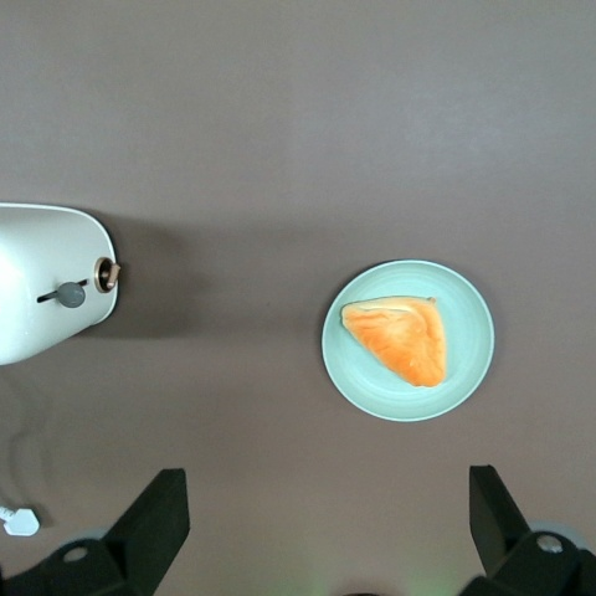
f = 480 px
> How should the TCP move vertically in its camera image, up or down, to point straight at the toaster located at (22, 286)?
up
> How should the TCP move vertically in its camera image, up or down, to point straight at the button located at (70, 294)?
up
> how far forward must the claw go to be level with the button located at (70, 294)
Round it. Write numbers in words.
twenty-eight centimetres
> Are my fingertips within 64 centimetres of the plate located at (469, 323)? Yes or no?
yes
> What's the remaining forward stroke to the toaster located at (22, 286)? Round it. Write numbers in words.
twenty-five centimetres
